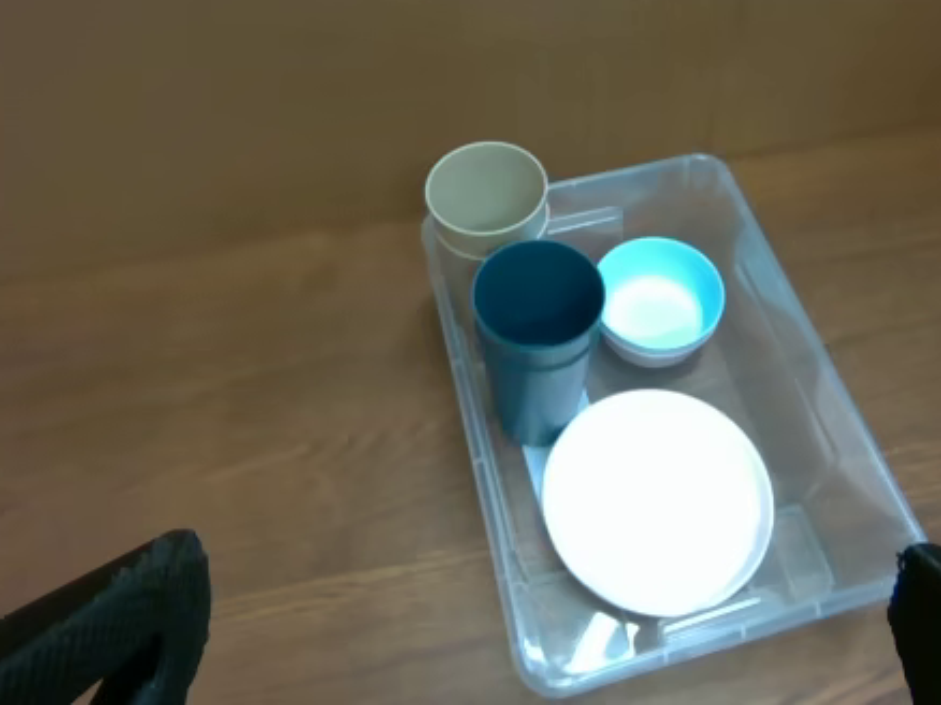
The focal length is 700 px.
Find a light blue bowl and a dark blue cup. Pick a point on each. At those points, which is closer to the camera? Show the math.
Light blue bowl: pixel (667, 289), depth ≈ 67.8 cm
Dark blue cup: pixel (538, 282), depth ≈ 51.5 cm
Compare the depths: 51.5 < 67.8
Answer: dark blue cup
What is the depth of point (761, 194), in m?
0.781
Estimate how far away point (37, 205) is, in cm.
65.3
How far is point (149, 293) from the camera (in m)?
0.717
